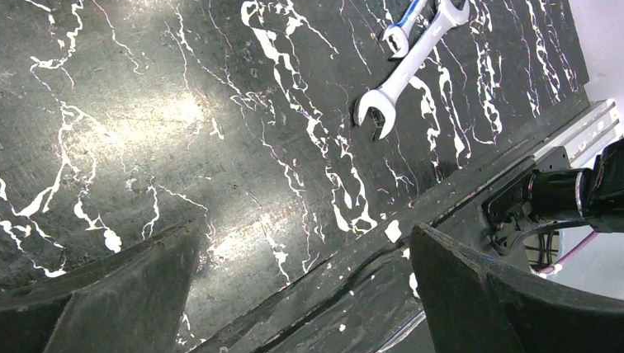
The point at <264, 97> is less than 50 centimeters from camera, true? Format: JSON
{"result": true}
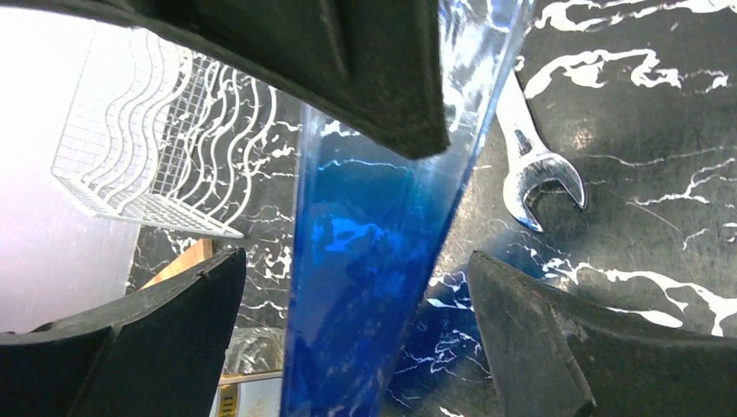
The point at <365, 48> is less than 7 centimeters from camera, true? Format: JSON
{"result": false}
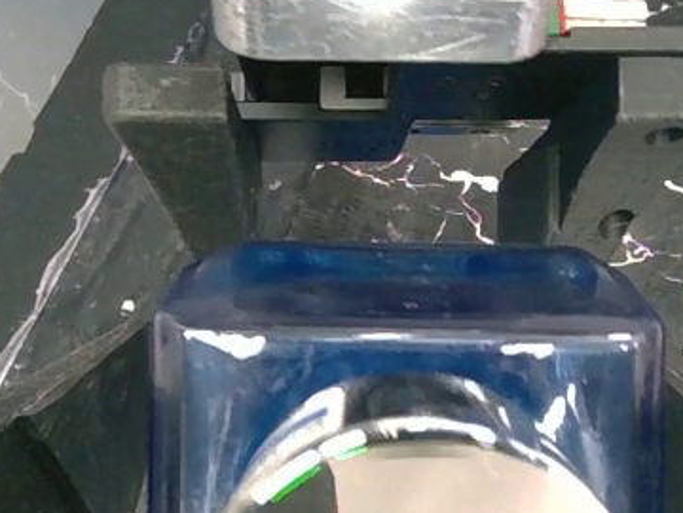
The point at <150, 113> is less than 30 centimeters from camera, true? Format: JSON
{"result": true}
